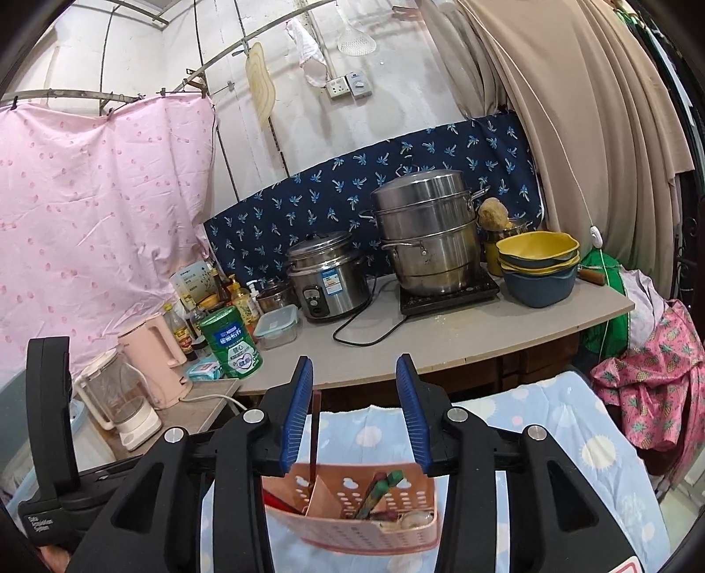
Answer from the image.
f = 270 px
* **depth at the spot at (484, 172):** 87.1cm
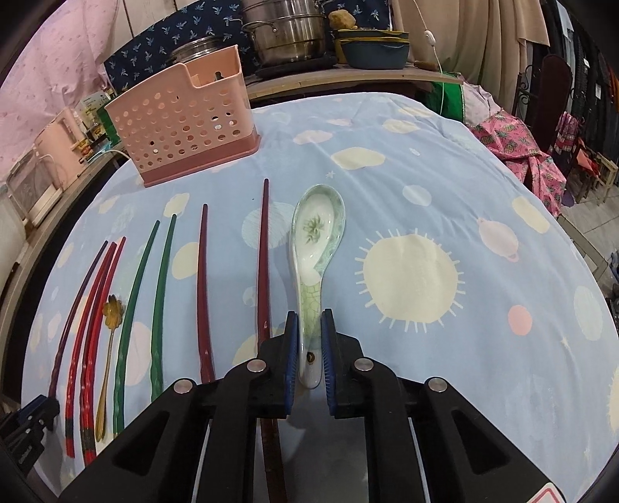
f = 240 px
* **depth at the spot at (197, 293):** 14.8cm
